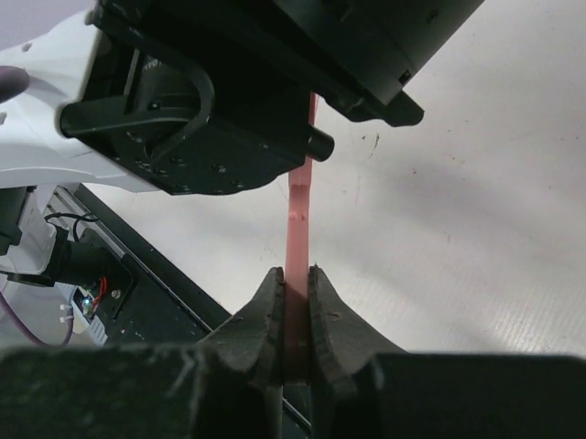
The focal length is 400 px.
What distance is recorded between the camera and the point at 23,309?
0.742 m

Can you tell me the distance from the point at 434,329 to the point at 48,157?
0.917ft

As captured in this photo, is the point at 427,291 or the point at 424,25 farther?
the point at 427,291

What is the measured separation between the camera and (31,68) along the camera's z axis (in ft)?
0.529

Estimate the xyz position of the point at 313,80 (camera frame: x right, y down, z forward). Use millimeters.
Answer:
(6, -40, 112)

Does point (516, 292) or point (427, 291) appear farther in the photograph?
point (427, 291)

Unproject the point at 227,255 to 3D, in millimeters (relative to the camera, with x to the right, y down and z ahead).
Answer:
(-77, 43, 468)

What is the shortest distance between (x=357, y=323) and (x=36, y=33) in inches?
33.55

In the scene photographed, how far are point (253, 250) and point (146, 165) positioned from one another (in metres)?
0.305

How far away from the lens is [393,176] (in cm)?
37.2

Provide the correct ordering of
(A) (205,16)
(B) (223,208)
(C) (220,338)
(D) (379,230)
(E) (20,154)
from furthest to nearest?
(B) (223,208) → (D) (379,230) → (E) (20,154) → (A) (205,16) → (C) (220,338)

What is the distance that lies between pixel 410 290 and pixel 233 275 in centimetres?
20.8

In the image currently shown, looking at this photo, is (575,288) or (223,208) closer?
(575,288)

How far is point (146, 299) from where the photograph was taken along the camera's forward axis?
0.533 meters

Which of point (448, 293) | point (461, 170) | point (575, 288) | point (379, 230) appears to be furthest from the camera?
point (379, 230)

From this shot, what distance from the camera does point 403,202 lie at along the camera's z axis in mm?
358

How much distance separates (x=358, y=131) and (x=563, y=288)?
0.770 feet

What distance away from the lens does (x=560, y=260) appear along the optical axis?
0.273 m

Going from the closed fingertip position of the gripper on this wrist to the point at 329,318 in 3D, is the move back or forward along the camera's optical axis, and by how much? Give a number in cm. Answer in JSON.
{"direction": "back", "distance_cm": 6.1}

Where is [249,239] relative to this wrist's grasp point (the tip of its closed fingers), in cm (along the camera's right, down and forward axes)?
(-5.1, 0.4, 30.6)

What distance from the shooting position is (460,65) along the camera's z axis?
36.8cm

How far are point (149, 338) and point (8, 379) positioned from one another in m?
0.517

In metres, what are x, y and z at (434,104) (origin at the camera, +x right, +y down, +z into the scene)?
(0.134, -0.108, 0.371)

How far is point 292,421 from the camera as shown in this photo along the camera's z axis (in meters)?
0.358

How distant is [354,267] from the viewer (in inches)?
14.42

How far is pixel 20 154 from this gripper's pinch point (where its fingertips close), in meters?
0.127

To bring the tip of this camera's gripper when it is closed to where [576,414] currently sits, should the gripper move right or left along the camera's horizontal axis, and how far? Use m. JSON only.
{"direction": "right", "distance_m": 0.020}
